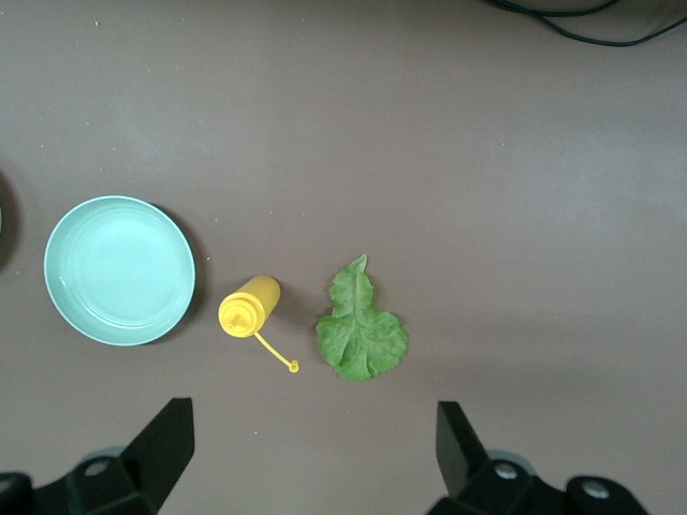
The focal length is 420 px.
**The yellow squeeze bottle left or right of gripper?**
left

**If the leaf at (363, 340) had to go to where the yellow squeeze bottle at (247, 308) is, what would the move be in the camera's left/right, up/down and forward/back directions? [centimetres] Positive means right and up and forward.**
(-12.2, 6.0, -14.4)

